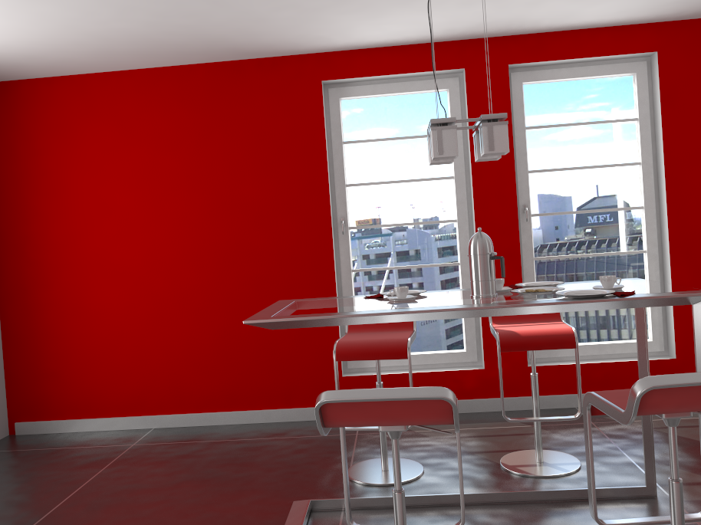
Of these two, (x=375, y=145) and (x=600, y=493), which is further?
(x=375, y=145)

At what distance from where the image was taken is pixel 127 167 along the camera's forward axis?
4.89 metres

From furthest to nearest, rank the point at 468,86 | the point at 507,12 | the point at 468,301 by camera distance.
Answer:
the point at 468,86
the point at 507,12
the point at 468,301

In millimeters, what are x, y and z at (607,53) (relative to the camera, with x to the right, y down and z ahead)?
(1760, -1433, 4647)

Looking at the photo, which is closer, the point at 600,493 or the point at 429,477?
the point at 600,493

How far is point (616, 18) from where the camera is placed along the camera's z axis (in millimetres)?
4455

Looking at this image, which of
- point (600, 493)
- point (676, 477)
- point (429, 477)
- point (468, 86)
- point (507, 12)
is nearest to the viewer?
point (676, 477)

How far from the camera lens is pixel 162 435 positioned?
4.73 meters

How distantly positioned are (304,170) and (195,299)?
1.22m

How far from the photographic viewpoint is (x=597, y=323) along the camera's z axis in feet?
15.9

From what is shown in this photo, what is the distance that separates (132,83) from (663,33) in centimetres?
372

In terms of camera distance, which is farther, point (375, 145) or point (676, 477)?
point (375, 145)

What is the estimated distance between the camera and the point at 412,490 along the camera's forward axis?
343cm

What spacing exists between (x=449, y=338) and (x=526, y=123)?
5.34 ft

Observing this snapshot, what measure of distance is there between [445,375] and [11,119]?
144 inches

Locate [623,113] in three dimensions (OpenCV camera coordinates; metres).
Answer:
(1.92, -1.05, 4.78)

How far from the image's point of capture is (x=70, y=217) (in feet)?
16.2

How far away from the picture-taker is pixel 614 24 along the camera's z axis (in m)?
4.59

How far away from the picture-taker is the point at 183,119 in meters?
4.85

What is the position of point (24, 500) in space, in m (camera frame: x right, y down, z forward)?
(-1.74, 1.27, 3.65)

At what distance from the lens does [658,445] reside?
151 inches

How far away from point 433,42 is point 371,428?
2.71m

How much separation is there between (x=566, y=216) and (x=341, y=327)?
1.79m
